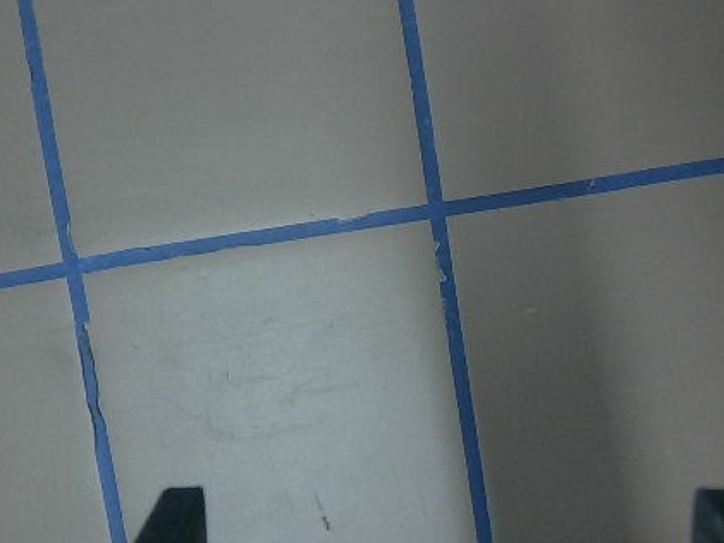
Prompt: How far away does the surface at x=406, y=420 sit from the point where this was shot? Reply in plain English.
Response: Looking through the camera, the surface at x=406, y=420 is about 20.9 inches away.

Prompt: How far away does the surface at x=649, y=335 sit from the point where this was shot? Reply in plain English.
Response: Looking through the camera, the surface at x=649, y=335 is about 20.5 inches away.

Prompt: How far away does the surface at x=272, y=4 sit from the point where this was shot? Reply in plain English.
Response: Looking through the camera, the surface at x=272, y=4 is about 19.7 inches away.

